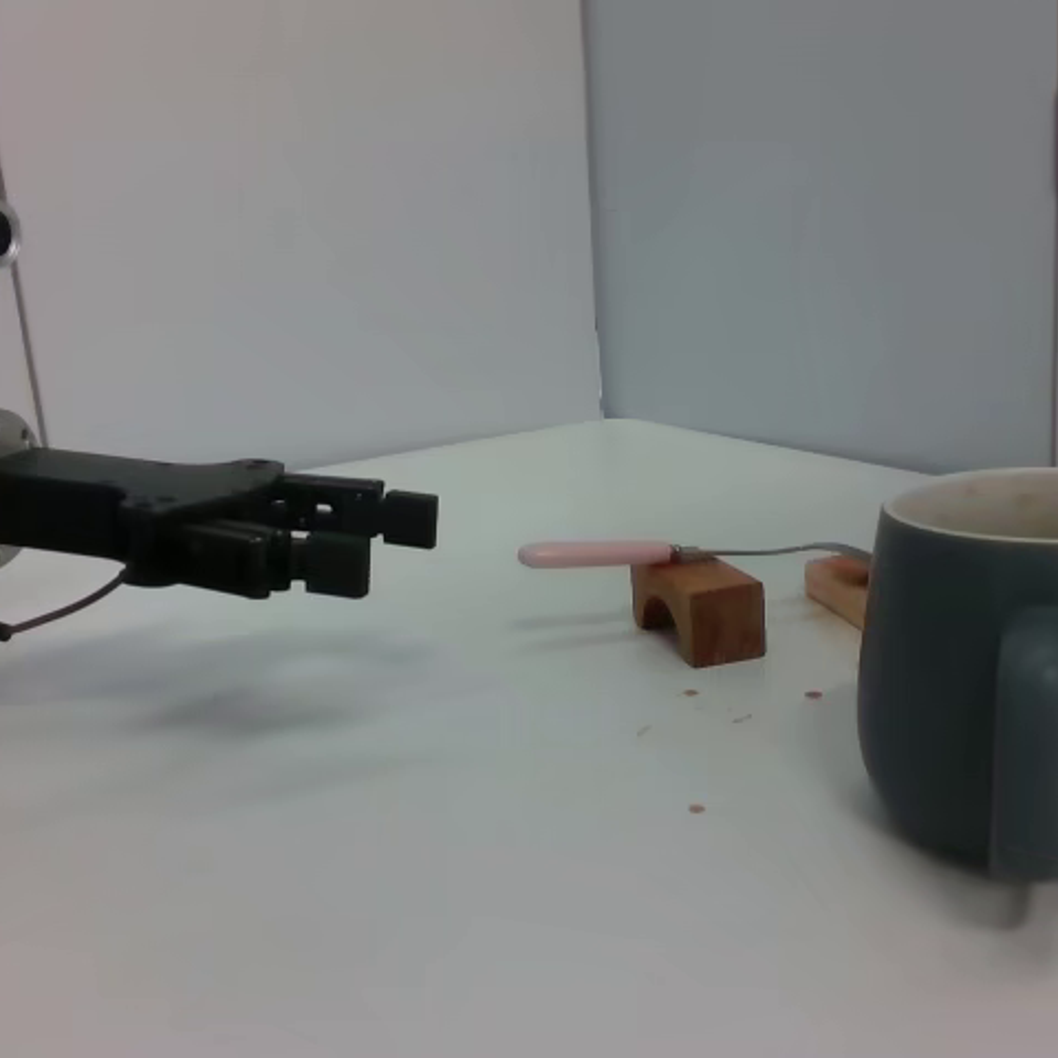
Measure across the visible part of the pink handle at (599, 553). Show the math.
True span ≈ 6.0 cm
Opposite edges: (519, 556), (673, 552)
Span in the image = √((673 − 519)² + (556 − 552)²) = 154 px
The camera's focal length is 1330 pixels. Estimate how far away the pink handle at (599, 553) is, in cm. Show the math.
Depth = focal length × true span ÷ span in the image = 1330 × 6.0 ÷ 154 = 51.8 cm
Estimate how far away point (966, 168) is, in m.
0.701
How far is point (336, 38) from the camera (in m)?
0.876
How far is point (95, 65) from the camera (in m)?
0.819
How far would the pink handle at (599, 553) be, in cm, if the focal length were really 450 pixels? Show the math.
Depth = focal length × true span ÷ span in the image = 450 × 6.0 ÷ 154 = 17.5 cm
